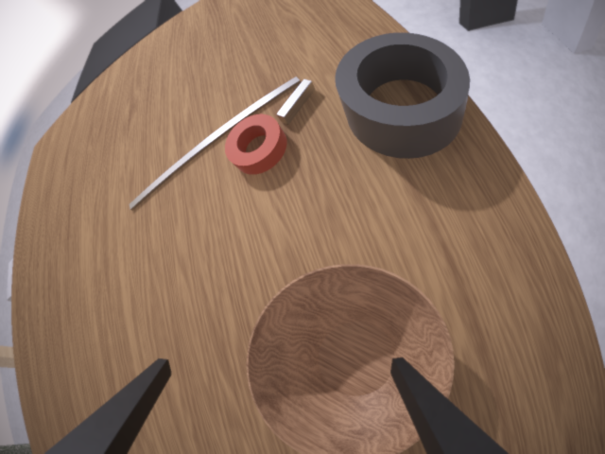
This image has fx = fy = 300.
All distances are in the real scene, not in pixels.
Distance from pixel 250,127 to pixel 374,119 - 13 cm
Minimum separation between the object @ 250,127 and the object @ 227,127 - 2 cm
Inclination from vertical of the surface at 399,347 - 45°
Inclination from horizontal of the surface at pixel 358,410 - 47°
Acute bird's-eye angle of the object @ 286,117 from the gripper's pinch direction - 54°
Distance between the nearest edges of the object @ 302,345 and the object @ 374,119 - 10 cm
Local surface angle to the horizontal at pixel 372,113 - 1°
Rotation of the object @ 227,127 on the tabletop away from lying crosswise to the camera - 29°
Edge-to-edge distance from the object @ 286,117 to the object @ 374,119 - 4 cm
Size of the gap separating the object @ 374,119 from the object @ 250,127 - 6 cm
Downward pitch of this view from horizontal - 65°
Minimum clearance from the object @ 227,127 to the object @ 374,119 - 6 cm
